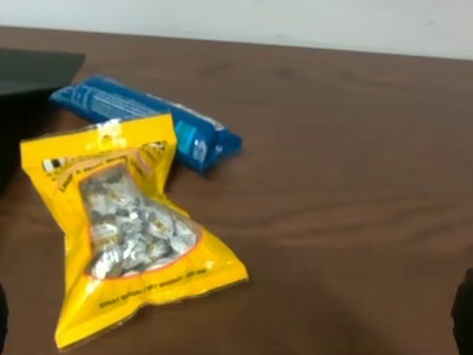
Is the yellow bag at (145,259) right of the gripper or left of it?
For the yellow bag, it's left.
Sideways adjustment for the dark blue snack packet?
I'd say 110 mm to the left.
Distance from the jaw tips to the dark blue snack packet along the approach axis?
The dark blue snack packet: 308 mm.
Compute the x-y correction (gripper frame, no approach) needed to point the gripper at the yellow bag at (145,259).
It's 47 mm to the left and 105 mm down in the gripper's frame.
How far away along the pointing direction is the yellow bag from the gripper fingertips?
About 143 mm along the axis.
